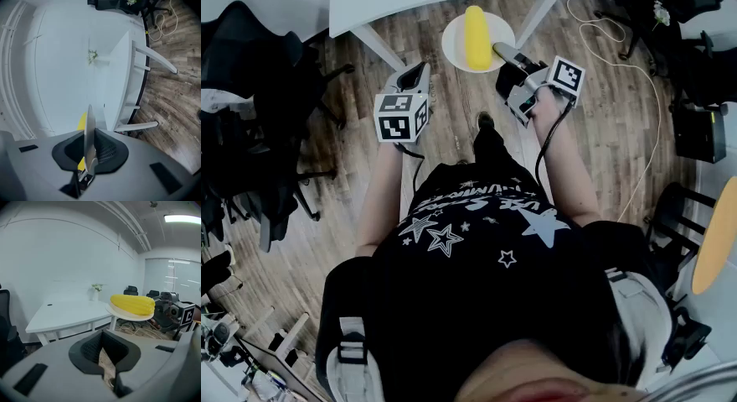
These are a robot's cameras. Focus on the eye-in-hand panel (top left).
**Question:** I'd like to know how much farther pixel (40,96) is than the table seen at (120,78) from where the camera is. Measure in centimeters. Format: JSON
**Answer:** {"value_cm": 52.8}

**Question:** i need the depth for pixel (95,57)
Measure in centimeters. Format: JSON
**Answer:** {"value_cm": 71.1}

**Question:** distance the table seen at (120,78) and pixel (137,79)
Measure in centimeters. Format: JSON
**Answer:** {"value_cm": 81.8}

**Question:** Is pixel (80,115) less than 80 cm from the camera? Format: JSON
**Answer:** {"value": false}

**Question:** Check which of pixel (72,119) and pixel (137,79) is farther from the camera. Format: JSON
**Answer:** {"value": "pixel (72,119)"}

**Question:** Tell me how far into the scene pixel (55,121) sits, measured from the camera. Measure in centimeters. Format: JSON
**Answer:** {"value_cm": 128.8}

